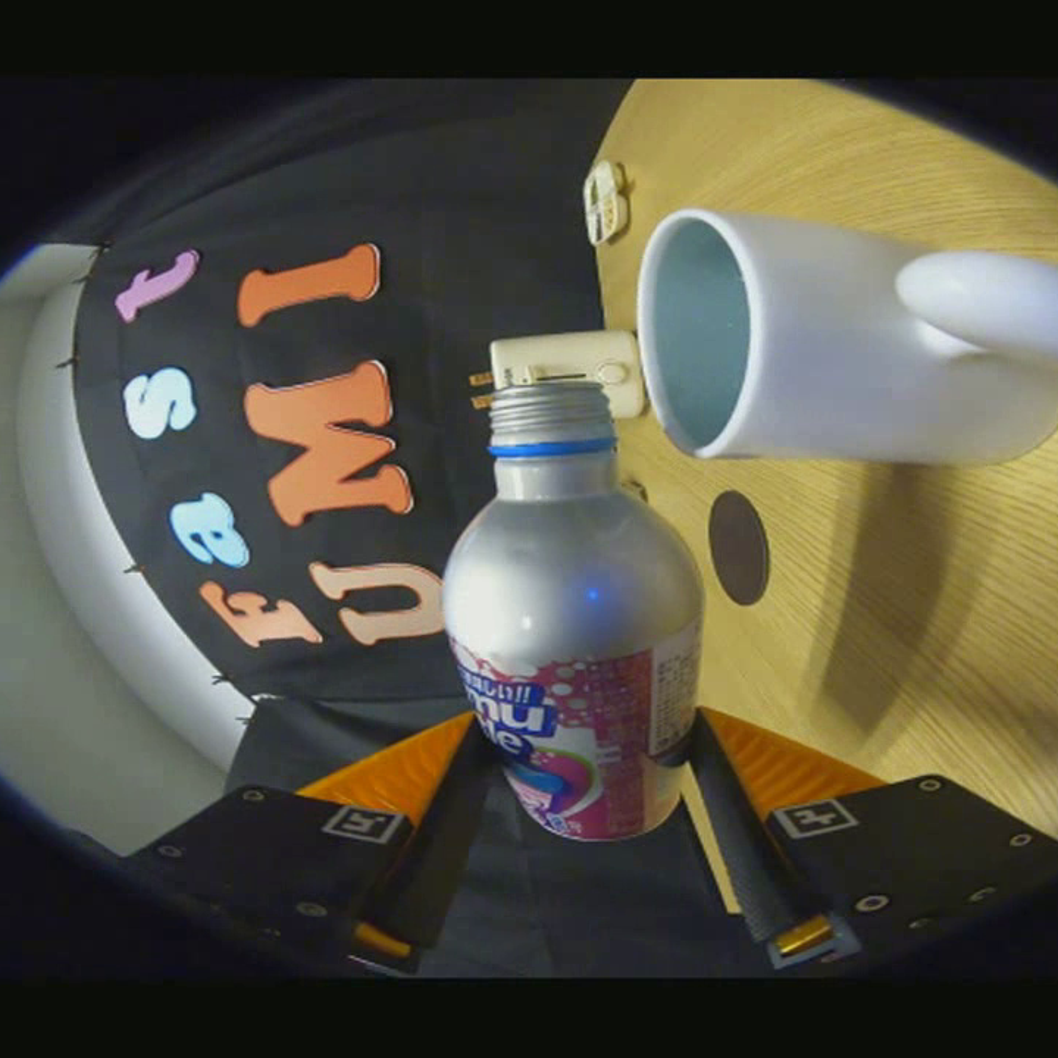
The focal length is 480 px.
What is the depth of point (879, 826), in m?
0.06
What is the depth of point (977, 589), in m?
0.10
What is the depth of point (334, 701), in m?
1.23
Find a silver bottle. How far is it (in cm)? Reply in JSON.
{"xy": [572, 575], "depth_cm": 9.9}
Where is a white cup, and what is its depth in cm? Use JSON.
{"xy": [847, 343], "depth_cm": 6.7}
